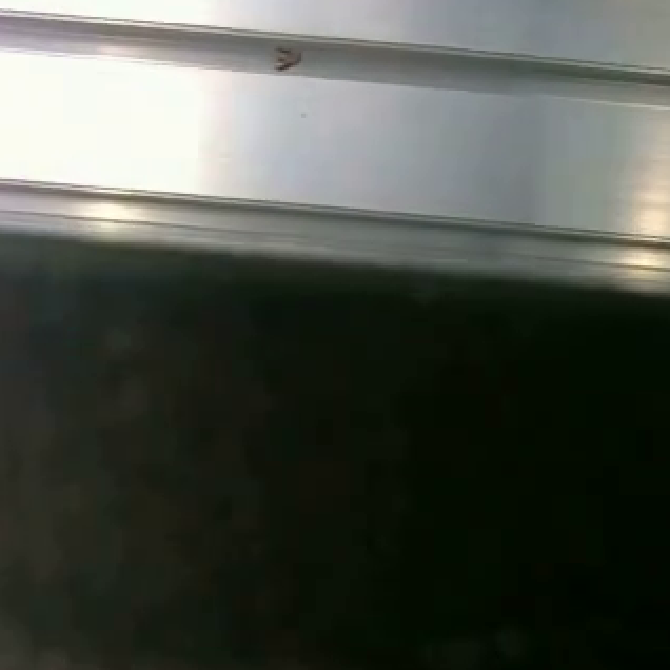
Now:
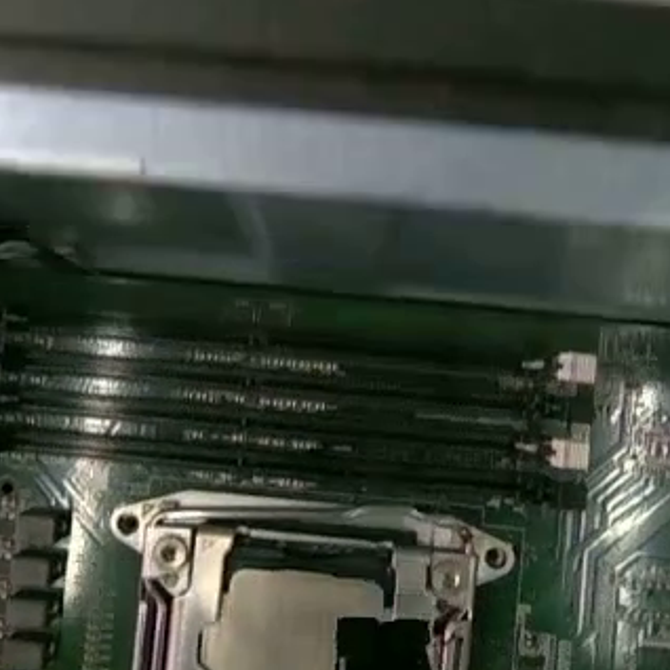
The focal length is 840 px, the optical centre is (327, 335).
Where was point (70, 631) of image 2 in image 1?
out of view
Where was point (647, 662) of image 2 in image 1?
out of view
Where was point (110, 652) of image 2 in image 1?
out of view
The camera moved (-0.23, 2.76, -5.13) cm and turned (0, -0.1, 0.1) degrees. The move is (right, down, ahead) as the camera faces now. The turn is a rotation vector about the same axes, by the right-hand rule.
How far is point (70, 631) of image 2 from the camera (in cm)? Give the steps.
In image 1: out of view, so can't triangulate
Depth by eye ≈ 21.1 cm
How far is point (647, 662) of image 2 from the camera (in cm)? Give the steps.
In image 1: out of view, so can't triangulate
Depth by eye ≈ 21.2 cm
